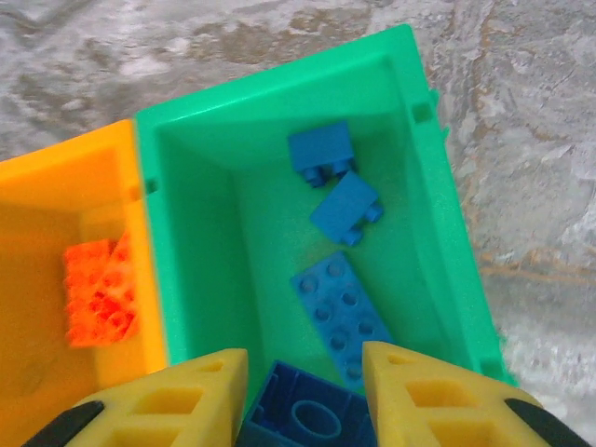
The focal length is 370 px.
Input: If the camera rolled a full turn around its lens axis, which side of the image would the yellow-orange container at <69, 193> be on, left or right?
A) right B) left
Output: B
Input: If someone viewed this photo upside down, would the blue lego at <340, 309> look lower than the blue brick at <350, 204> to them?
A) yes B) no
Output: B
